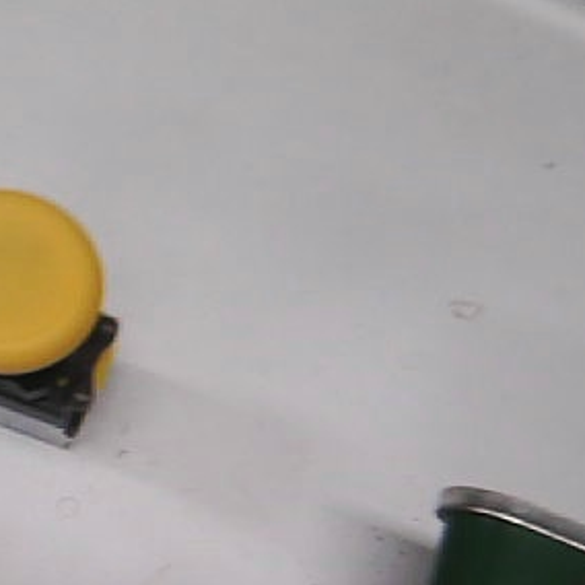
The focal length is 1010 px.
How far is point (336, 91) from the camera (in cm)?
30.3
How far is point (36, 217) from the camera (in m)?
0.205
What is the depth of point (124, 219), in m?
0.285
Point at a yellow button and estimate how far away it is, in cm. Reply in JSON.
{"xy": [3, 272], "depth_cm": 20.1}
